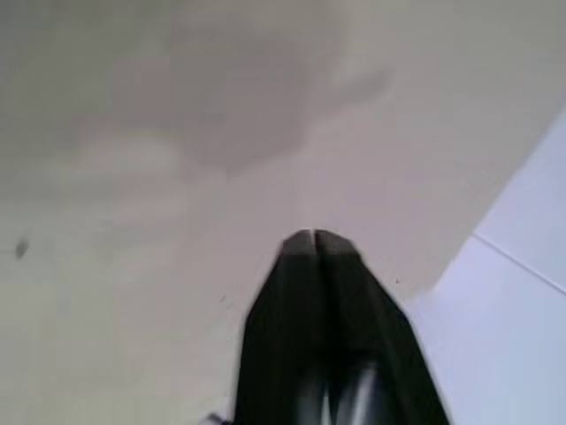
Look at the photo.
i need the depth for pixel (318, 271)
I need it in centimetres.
Around 7.5 centimetres.
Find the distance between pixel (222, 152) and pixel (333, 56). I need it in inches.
Around 2.8 inches.
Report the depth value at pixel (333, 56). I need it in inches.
Around 6.6 inches.
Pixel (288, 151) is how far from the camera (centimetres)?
Around 18.7 centimetres.
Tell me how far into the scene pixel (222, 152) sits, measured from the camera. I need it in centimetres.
Around 16.1 centimetres.
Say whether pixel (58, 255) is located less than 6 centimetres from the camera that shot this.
No.
